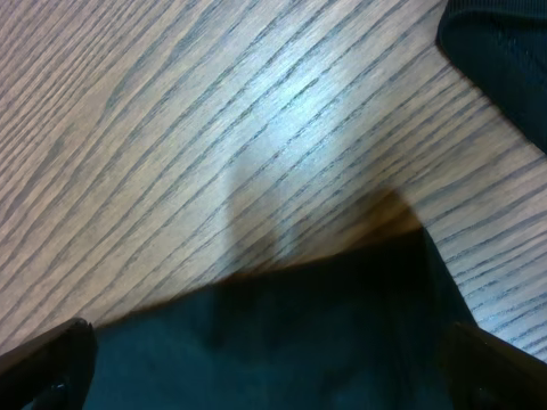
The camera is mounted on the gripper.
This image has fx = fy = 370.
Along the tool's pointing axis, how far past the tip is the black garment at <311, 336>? 6.0 cm
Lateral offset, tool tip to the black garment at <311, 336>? 2.1 cm to the right
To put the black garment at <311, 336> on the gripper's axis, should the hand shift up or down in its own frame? down
